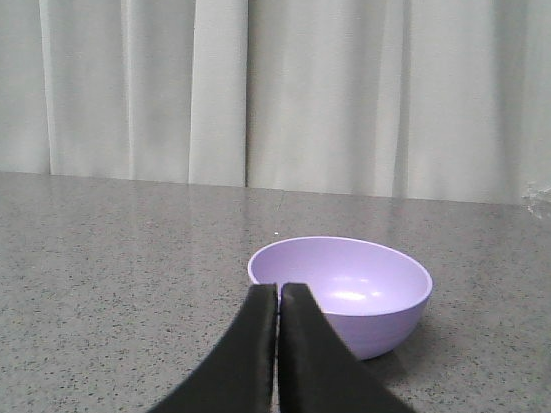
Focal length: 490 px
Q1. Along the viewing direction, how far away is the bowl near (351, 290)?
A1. 16.4 in

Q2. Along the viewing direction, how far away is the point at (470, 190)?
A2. 30.9 in

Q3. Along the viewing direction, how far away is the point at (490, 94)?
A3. 28.8 in

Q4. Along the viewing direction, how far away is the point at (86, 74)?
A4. 31.0 in

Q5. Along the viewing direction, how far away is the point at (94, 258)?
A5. 20.3 in

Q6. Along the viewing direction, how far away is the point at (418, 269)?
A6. 14.8 in

